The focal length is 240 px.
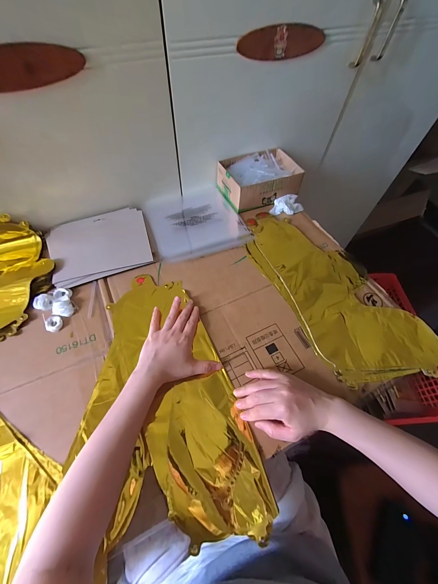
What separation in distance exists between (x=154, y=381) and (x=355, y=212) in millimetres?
1420

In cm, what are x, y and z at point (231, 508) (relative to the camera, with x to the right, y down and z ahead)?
(1.6, 28.0, 31.1)

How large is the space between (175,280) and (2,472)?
370 mm

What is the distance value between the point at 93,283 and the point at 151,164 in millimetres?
338

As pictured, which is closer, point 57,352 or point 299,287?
point 57,352

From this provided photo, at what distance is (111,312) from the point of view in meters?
0.447

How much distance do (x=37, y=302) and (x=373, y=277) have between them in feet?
3.326

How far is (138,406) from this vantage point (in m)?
0.325

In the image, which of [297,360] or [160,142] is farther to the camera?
[160,142]

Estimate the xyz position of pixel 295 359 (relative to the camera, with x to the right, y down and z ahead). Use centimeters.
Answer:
(13.3, 11.6, 41.7)

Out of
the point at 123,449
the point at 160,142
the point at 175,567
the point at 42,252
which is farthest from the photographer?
the point at 160,142

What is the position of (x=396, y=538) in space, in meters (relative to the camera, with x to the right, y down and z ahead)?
(0.408, 0.567, 0.554)

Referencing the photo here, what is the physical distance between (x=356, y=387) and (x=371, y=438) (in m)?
0.084

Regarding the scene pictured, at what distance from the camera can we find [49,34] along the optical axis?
48.9 centimetres

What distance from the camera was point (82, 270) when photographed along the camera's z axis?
0.487m

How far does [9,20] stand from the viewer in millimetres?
435

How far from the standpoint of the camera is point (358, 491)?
605 millimetres

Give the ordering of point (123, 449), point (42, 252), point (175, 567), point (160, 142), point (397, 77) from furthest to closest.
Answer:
point (397, 77) > point (160, 142) > point (42, 252) > point (175, 567) > point (123, 449)

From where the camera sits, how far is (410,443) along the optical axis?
0.314 metres

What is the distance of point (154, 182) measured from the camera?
0.628 meters

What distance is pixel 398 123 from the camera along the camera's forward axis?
3.425 ft

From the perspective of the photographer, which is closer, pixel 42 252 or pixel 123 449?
pixel 123 449

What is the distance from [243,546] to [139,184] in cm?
74.8
